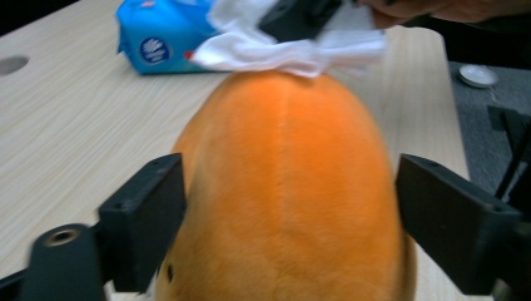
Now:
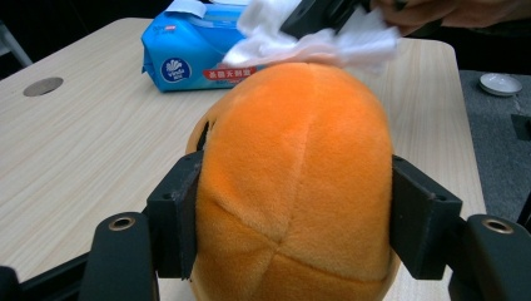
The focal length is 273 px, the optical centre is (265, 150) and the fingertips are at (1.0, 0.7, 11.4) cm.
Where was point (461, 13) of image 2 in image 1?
[453, 7]
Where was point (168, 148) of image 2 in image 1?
[146, 135]
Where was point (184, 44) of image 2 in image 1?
[164, 23]
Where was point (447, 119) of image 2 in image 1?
[436, 110]
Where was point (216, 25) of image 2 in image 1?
[198, 3]
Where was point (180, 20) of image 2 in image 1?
out of view
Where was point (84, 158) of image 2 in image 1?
[53, 145]
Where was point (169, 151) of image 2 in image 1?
[148, 138]
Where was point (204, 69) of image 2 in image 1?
[186, 51]
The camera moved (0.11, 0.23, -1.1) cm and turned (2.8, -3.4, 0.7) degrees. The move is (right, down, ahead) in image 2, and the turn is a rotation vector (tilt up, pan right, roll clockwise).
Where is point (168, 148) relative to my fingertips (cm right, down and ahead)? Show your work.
Match in image 1: (146, 135)
Lens distortion: small
Corrected for the turn = (146, 135) rotated by (-2.8, 3.4, -0.7) degrees = (165, 150)
Disparity in x = 165 - 168 = -3 px, too small to triangulate
Estimated depth ≈ 26.4 cm
Right of the camera = (x - centre x) * depth / focal length = (168 - 265) * 26.4 / 273 = -9.4 cm
Down from the camera = (y - centre y) * depth / focal length = (148 - 150) * 26.4 / 273 = -0.2 cm
From the fingertips = (right, down, depth) - fingertips = (-9.4, -0.2, 26.4) - (1.0, 0.7, 11.4) = (-10.4, -0.9, 15.0) cm
Would closing now pinch that exact spot? no
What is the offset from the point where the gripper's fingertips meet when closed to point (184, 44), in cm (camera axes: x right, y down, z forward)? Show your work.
Match in image 1: (164, 23)
Lens distortion: small
Corrected for the turn = (164, 23) rotated by (-2.8, 3.4, -0.7) degrees = (183, 42)
Disparity in y = 42 - 44 = -2 px, too small to triangulate
Estimated depth ≈ 29.3 cm
Right of the camera = (x - centre x) * depth / focal length = (184 - 265) * 29.3 / 273 = -8.7 cm
Down from the camera = (y - centre y) * depth / focal length = (44 - 150) * 29.3 / 273 = -11.4 cm
From the fingertips = (right, down, depth) - fingertips = (-8.7, -11.4, 29.3) - (1.0, 0.7, 11.4) = (-9.7, -12.1, 17.9) cm
Would closing now pinch that exact spot? no
